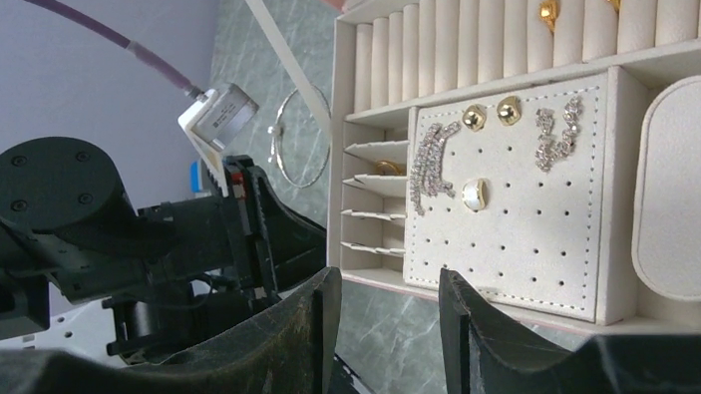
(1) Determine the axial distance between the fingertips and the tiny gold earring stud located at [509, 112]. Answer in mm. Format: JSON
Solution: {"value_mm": 82}
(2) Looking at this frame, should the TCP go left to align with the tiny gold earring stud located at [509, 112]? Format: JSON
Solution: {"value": false}
